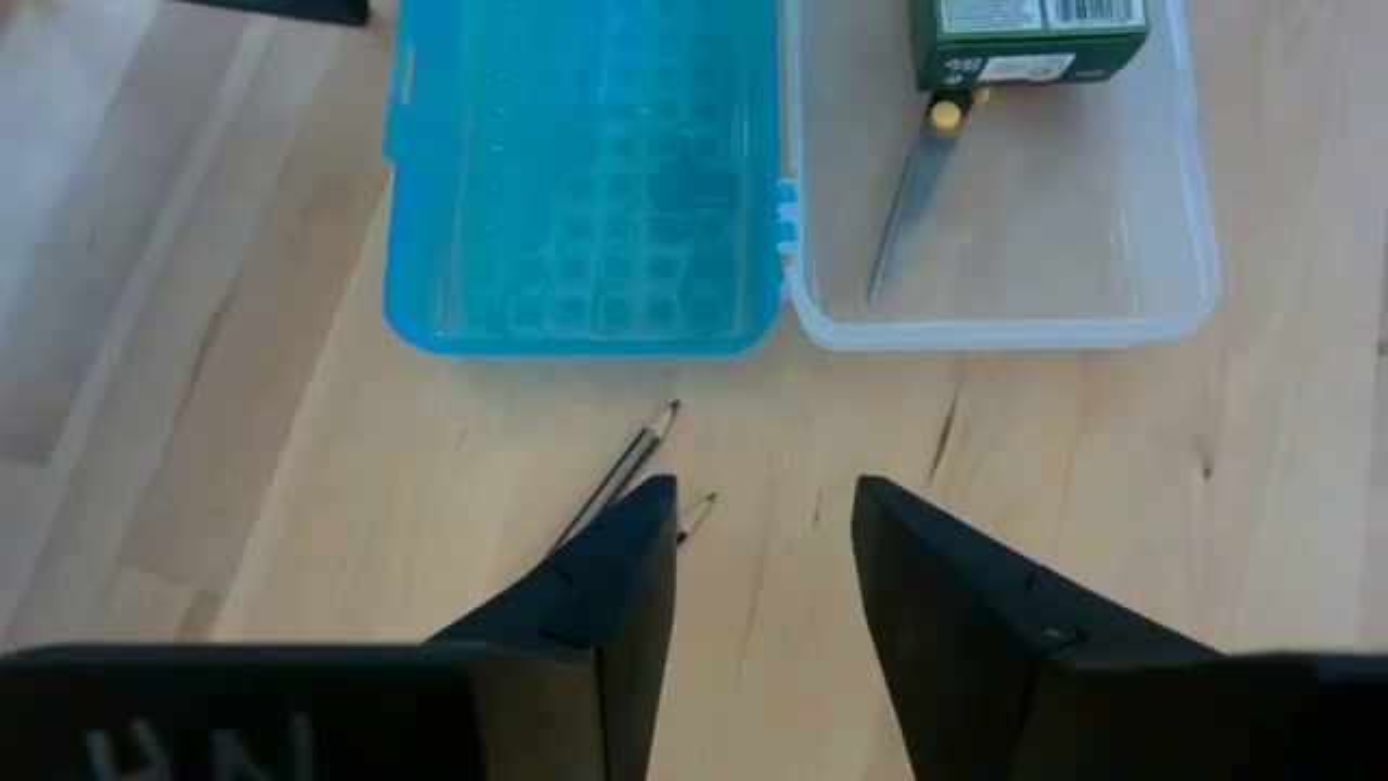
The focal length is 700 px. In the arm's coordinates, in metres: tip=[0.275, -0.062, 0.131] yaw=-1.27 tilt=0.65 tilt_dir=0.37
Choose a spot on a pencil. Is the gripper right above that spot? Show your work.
Pencil: at (647, 441)
Going straight down, the gripper lands at: (751, 570)
Error right in the picture ~ -0.037 m
Error up in the picture ~ 0.045 m
Picture right, in the arm's axes = (cos(yaw), sin(yaw)) = (cos(-1.27), sin(-1.27)) = (0.296, -0.955)
Picture up, in the arm's axes = (-sin(yaw), cos(yaw)) = (0.955, 0.296)
Move = error right * picture right + error up * picture up = -0.037 * (0.296, -0.955) + 0.045 * (0.955, 0.296) = (0.032, 0.049) m
Goal = tip + move = (0.275, -0.062) + (0.032, 0.049) = (0.307, -0.013) m
Distance to move = sqrt(0.032**2 + 0.049**2) = 0.059 m
Lined up (within 0.02 m)? 0.059 >= 0.02, so no
